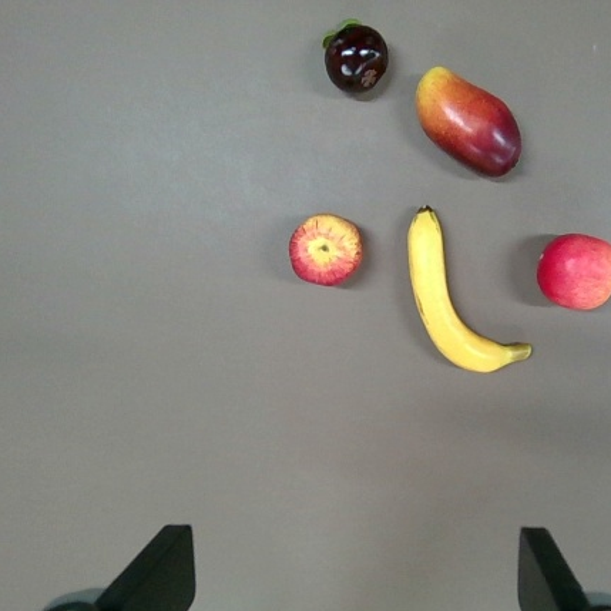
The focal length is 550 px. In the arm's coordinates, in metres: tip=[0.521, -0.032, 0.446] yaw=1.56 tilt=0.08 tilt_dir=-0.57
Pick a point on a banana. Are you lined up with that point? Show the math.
Banana: at (473, 352)
Going straight down, the gripper lands at: (399, 340)
Gap right in the picture ≈ 0.078 m
Gap up in the picture ≈ -0.009 m
Picture right, in the arm's axes = (cos(yaw), sin(yaw)) = (cos(1.56), sin(1.56)) = (0.011, 1.000)
Picture up, in the arm's axes = (-sin(yaw), cos(yaw)) = (-1.000, 0.011)
Move = gap right * picture right + gap up * picture up = 0.078 * (0.011, 1.000) + (-0.009) * (-1.000, 0.011) = (0.010, 0.078) m
Target = tip + move = (0.521, -0.032) + (0.010, 0.078) = (0.531, 0.046) m
Distance to move = sqrt(0.010^2 + 0.078^2) = 0.079 m
Lined up (within 0.02 m)? 0.079 >= 0.02, so no
